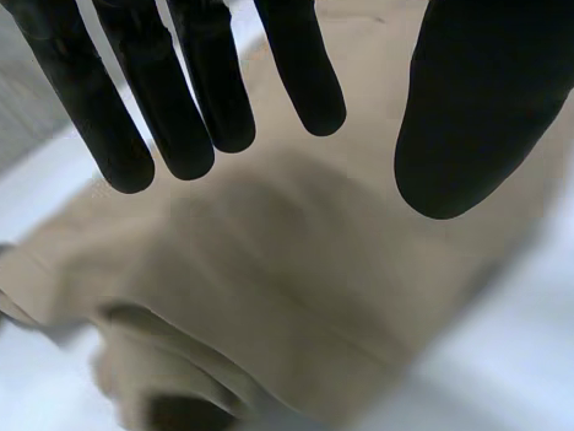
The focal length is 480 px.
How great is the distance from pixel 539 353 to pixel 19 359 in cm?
31.1

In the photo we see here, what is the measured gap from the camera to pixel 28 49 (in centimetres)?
68.0

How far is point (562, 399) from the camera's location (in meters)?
0.19

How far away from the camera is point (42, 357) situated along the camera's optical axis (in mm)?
310

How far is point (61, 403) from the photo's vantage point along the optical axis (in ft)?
0.90

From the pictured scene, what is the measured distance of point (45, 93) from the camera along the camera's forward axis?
70.9cm

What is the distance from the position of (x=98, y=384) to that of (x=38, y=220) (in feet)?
0.91

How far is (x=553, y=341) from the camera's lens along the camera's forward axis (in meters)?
0.21

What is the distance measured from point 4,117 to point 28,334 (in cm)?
47.1

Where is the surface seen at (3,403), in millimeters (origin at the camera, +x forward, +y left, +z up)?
(293, 176, -116)

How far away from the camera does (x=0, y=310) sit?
13.76 inches

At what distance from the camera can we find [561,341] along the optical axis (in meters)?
0.21

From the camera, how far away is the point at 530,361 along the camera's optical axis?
208 millimetres

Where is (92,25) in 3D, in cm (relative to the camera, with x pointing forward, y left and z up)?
(72.5, 30.2, 29.5)

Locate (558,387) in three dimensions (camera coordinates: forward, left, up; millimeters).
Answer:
(197, -109, -69)
